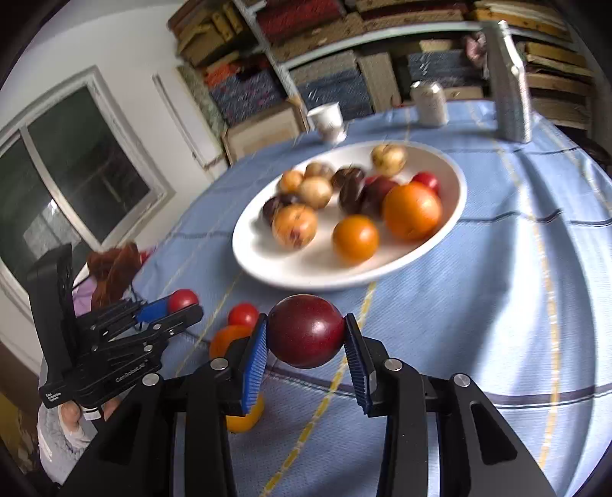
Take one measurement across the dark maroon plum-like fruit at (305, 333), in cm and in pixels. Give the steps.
Real size ~ 3.9 cm
Edges: (305, 294), (305, 368)
Size in pixels = 368 - 294 = 74 px
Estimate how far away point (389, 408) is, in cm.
6.5
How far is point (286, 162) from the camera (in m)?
0.497
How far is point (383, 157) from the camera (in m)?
0.249
